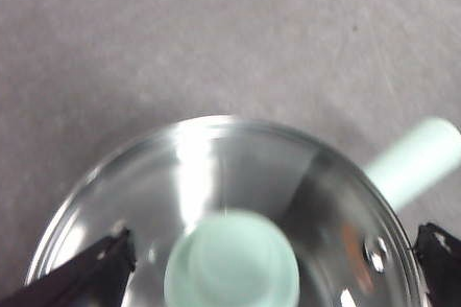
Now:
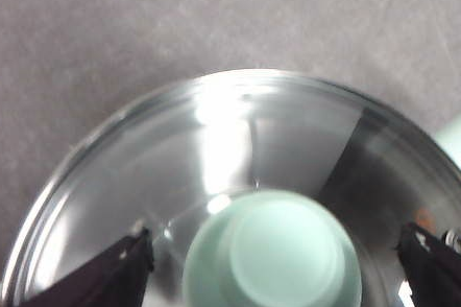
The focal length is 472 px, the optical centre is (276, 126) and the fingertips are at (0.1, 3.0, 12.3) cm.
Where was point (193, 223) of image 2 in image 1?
[173, 243]
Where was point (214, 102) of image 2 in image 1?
[189, 145]
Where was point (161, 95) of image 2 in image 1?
[142, 139]
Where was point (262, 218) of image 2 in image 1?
[224, 231]
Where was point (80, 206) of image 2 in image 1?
[82, 231]
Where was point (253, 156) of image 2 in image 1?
[223, 188]
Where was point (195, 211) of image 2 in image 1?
[173, 233]
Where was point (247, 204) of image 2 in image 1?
[213, 222]
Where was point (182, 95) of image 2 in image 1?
[162, 140]
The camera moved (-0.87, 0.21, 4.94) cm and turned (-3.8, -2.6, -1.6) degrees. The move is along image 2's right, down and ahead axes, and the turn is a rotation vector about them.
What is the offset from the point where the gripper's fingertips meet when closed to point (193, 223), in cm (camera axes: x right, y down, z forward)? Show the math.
Match in image 1: (173, 243)
Lens distortion: small, but the shift is too small to rely on once the turn is undone
Depth ≈ 17.4 cm
Right of the camera = (x - centre x) × depth / focal length = (193 - 276) × 17.4 / 472 = -3.1 cm
Down from the camera = (y - centre y) × depth / focal length = (223 - 126) × 17.4 / 472 = 3.6 cm
From the fingertips = (right, down, depth) - fingertips = (-3.1, 3.6, 17.4) - (0.1, 3.0, 12.3) = (-3.2, 0.6, 5.1) cm
Would the fingertips close on that exact spot? no
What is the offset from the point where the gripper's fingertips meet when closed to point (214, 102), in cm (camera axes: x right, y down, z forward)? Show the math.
Match in image 1: (189, 145)
Lens distortion: small
Corrected for the turn = (189, 145) rotated by (3.8, 2.6, 1.6) degrees = (211, 112)
Disparity in y = 112 - 102 = 10 px
Pixels from centre = 112 - 126 = -14 px
Depth = (focal length × move down - pixels from centre × move ahead) / disparity = (472 × 0.21 - (-14) × 4.94) / 10 = (99.12 - (-69.16)) / 10 = 168.28 / 10 = 16.8 cm
Right of the camera = (x - centre x) × depth / focal length = (214 - 276) × 16.8 / 472 = -2.2 cm
Down from the camera = (y - centre y) × depth / focal length = (102 - 126) × 16.8 / 472 = -0.9 cm
From the fingertips = (right, down, depth) - fingertips = (-2.2, -0.9, 16.8) - (0.1, 3.0, 12.3) = (-2.3, -3.9, 4.5) cm
Would the fingertips close on that exact spot? no
